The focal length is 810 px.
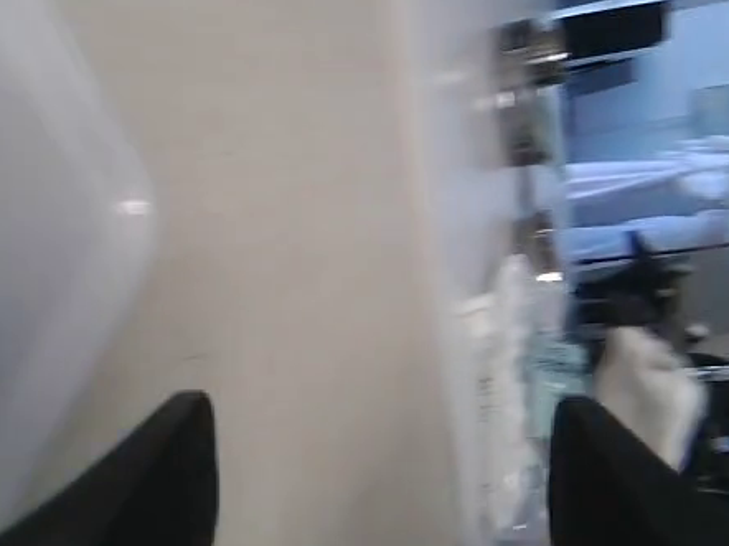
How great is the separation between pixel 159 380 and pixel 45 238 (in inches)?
3.12

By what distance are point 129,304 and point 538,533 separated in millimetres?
666

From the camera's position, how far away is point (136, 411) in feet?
0.980

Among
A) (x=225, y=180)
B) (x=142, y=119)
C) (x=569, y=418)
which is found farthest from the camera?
(x=225, y=180)

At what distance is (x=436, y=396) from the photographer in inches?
26.68

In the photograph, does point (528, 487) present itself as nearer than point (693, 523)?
No

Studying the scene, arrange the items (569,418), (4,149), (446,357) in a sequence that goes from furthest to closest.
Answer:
(446,357) > (4,149) > (569,418)

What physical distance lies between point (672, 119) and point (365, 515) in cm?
512.3

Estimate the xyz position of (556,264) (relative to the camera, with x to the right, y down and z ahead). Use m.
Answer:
(0.283, -0.012, 1.191)

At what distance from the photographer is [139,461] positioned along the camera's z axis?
95mm

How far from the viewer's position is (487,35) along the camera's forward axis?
1041 millimetres

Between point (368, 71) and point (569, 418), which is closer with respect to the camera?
point (569, 418)

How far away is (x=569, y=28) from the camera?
4857mm

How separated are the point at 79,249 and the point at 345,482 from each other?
0.258 meters

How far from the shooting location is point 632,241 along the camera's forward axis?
1.762 m

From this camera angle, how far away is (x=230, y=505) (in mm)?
355

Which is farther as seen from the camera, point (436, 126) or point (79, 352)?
point (436, 126)

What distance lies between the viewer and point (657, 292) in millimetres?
1693

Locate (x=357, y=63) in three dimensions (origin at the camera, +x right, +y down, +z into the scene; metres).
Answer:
(-0.005, -0.147, 0.565)

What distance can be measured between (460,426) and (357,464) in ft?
0.851

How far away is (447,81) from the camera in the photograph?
80.1 cm

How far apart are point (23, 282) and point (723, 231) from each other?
3529 mm

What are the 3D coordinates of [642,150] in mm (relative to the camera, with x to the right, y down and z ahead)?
(1787, -786, 5176)
